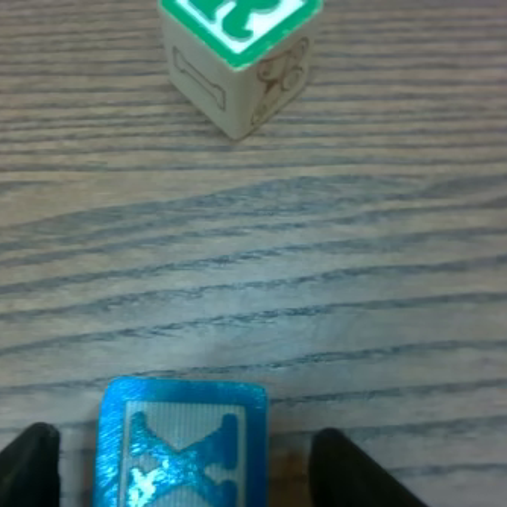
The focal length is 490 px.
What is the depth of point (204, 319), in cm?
12.5
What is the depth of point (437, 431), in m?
0.11
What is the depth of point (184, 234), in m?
0.13
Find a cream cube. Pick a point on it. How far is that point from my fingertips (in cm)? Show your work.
Where the fingertips would meet: at (199, 451), depth ~ 9.5 cm
Cream cube: at (237, 40), depth ~ 11.4 cm
Ahead = object depth - fingertip depth = 11.4 - 9.5 = 1.9 cm
Right of the fingertips ~ 0.9 cm
Down from the fingertips ~ -8.8 cm
Total distance = sqrt(ahead**2 + right**2 + down**2) = sqrt(1.9**2 + 0.9**2 + (-8.8)**2) = 9.0 cm
